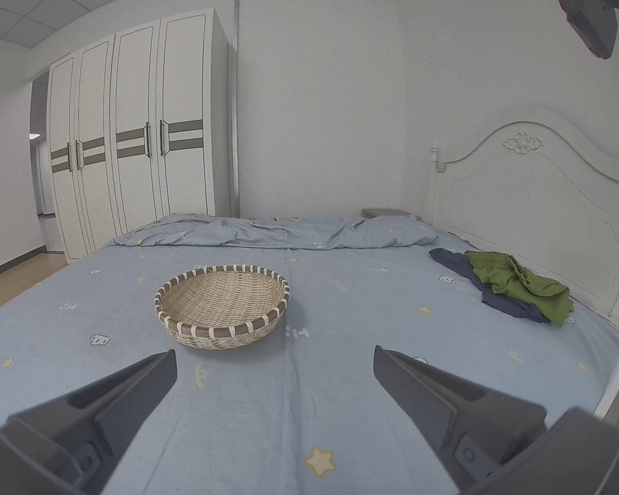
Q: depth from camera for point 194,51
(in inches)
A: 38.0 in
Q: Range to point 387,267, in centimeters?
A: 75.7 cm
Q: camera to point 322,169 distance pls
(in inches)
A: 72.8 in
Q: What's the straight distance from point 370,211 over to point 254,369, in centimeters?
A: 172.9 cm
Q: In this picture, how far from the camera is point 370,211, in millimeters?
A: 1853 mm
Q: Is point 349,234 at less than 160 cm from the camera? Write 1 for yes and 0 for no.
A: 1
